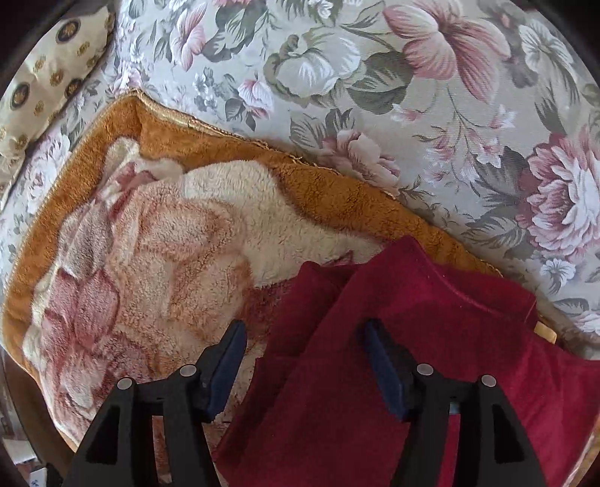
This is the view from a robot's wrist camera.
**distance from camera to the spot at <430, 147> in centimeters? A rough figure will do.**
11 cm.

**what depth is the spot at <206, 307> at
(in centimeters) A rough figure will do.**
12 cm.

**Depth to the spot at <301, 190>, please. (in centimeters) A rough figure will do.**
14 cm.

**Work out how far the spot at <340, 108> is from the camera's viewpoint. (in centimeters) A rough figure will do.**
13 cm.

